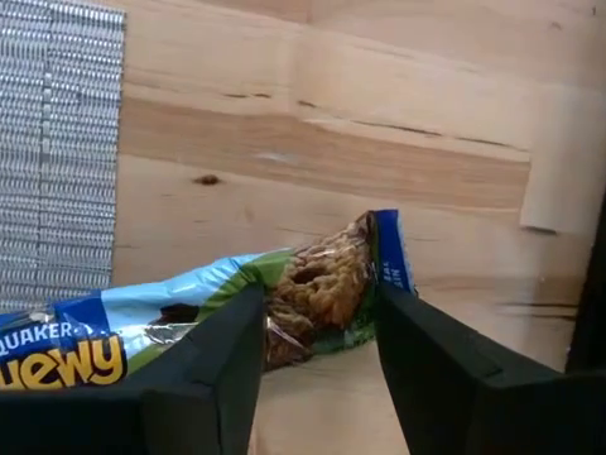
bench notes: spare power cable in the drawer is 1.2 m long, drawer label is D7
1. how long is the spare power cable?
1.2 m
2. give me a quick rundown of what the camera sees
A Quaker Chewy bar in a blue, green and white wrapper lies on a light wooden surface, with its left end cut off by the frame. Two black gripper fingers reach in from the bottom around its right part. A ridged silvery metal strip runs along the upper left, and something dark is at the right edge.
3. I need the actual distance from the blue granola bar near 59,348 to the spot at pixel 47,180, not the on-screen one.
50 millimeters
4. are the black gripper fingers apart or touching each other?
apart
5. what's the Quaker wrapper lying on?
The Quaker wrapper is lying on a light wooden surface.
